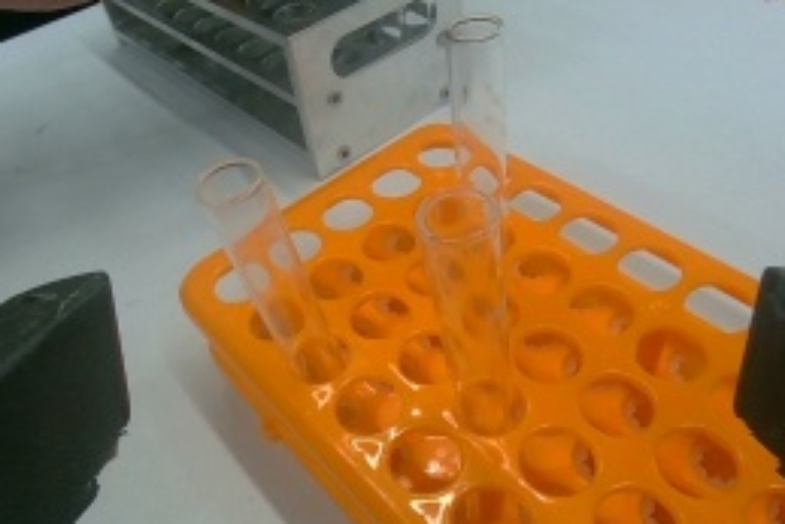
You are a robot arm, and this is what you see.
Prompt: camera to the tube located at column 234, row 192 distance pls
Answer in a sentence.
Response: Relative to the camera, the tube located at column 234, row 192 sits at a depth of 13.6 centimetres.

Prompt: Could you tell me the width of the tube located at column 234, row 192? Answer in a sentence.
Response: The span of the tube located at column 234, row 192 from edge to edge is 1.4 centimetres.

